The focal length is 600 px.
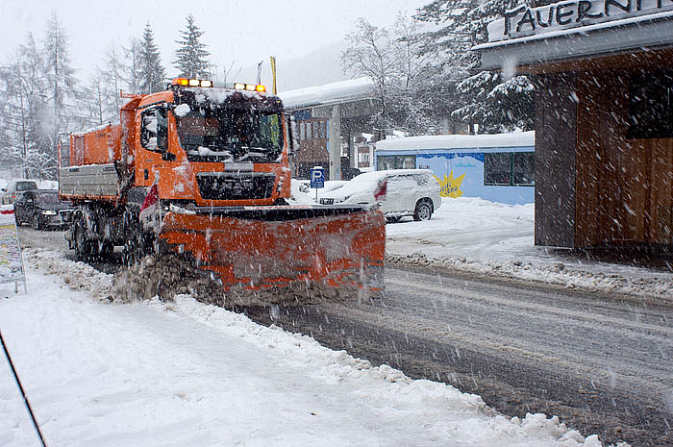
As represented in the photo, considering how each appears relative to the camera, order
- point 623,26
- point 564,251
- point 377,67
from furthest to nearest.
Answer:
point 377,67 > point 564,251 > point 623,26

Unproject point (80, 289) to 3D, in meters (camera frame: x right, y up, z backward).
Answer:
(-3.69, -0.96, -8.70)

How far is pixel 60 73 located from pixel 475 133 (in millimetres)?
37427

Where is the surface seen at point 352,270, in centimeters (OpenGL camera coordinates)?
(22, -65, -827)

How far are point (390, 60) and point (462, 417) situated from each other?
139 feet

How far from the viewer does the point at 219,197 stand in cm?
880

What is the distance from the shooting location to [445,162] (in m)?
28.0

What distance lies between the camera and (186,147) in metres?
8.65

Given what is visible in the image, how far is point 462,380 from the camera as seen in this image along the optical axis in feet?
15.9

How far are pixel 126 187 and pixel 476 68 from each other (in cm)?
2889

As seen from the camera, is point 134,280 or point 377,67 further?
point 377,67

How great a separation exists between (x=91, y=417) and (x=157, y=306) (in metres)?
3.52

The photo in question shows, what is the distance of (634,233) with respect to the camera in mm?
13234

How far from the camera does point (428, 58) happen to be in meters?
42.2

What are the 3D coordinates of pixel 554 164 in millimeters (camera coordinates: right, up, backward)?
(4682, 1261, -12977)

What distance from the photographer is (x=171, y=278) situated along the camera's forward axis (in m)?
7.64

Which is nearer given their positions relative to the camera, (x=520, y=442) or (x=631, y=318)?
(x=520, y=442)

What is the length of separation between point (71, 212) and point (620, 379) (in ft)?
39.5

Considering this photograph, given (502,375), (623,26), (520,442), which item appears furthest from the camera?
(623,26)

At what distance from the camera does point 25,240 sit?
1717 cm

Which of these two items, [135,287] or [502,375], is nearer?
[502,375]

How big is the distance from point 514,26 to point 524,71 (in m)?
1.20

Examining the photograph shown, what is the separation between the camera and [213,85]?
31.2 feet
